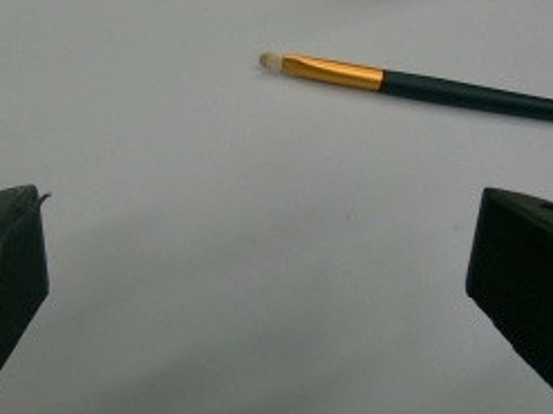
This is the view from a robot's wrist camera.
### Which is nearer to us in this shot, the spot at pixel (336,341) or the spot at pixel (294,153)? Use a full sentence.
Between the spot at pixel (336,341) and the spot at pixel (294,153), the one more in the foreground is the spot at pixel (336,341).

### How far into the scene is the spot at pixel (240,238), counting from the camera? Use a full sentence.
Relative to the camera, the spot at pixel (240,238) sits at a depth of 14.1 centimetres.

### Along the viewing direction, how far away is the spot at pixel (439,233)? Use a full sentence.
The distance from the camera to the spot at pixel (439,233) comes out to 15.0 centimetres.

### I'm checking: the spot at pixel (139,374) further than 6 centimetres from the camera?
Yes

